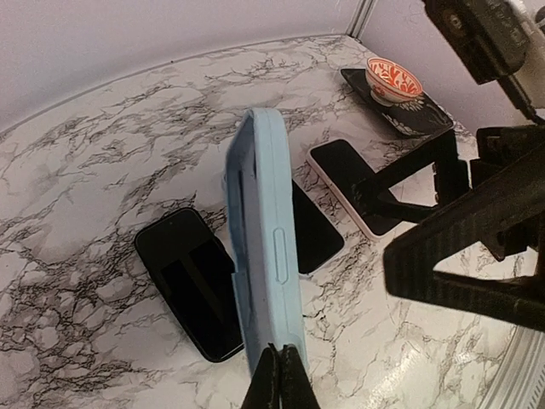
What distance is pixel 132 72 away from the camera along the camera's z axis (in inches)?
16.85

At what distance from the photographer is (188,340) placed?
23.6 cm

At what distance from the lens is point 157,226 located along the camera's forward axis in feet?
0.905

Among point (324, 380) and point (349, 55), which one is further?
point (349, 55)

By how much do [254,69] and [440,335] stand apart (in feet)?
1.667

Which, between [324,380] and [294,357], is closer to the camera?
[294,357]

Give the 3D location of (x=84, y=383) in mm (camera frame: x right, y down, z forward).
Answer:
(-177, 159, 188)

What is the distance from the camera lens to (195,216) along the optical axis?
11.40 inches

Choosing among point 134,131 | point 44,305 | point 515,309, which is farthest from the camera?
point 134,131

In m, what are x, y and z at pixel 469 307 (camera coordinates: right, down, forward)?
(0.060, 0.030, 0.072)

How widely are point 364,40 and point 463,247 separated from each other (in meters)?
0.862

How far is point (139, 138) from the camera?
0.344 metres

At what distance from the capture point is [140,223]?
285 millimetres

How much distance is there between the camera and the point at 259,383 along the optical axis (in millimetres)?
69

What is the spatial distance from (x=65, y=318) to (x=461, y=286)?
1.014 ft

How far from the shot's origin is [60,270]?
23.6 cm

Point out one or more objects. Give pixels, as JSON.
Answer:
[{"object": "red-patterned bowl", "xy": [392, 78]}]

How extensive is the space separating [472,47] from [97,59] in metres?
0.506
